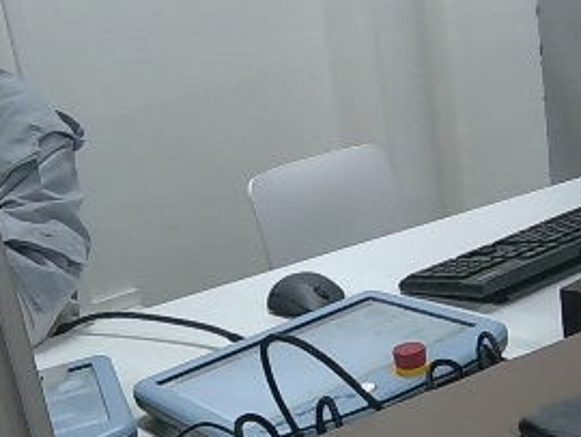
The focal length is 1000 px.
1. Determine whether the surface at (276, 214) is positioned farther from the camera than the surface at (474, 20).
No
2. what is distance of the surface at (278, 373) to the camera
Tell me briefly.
3ft from the camera.
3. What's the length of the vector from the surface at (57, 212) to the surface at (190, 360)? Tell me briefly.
My estimate is 1ft.
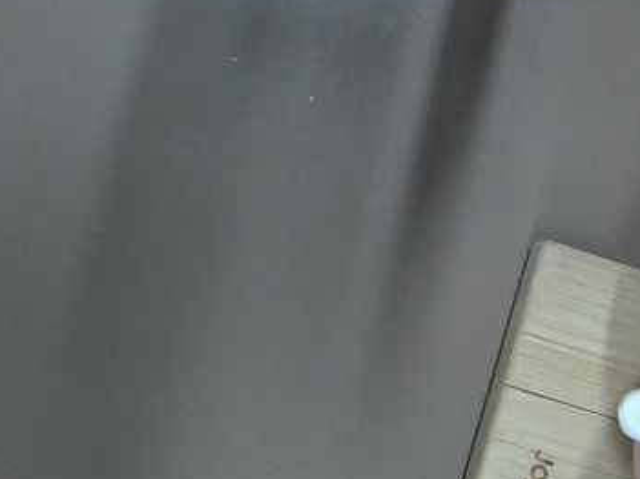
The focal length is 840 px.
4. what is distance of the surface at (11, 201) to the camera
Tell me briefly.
1ft from the camera.
